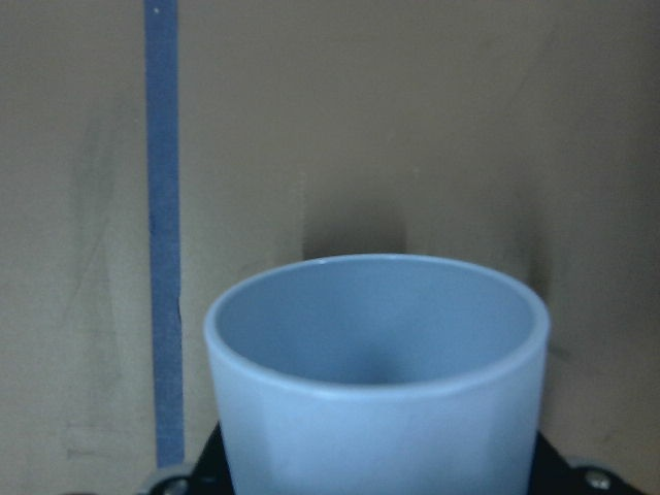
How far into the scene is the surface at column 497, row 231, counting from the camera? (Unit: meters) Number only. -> 0.155
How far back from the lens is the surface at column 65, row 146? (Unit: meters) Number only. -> 0.154
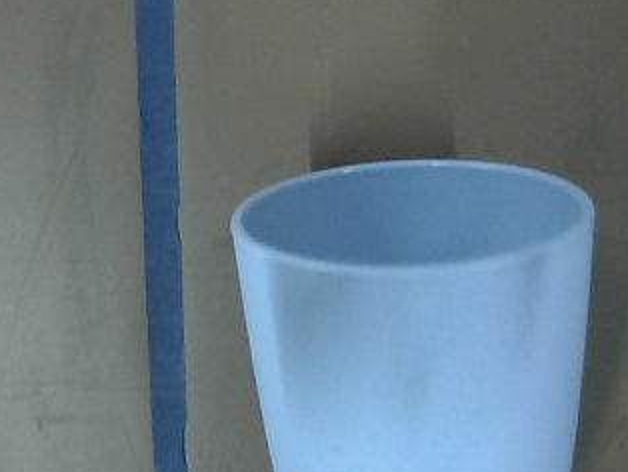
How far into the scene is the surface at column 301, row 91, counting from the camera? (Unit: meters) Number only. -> 0.239
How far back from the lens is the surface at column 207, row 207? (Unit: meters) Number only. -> 0.246
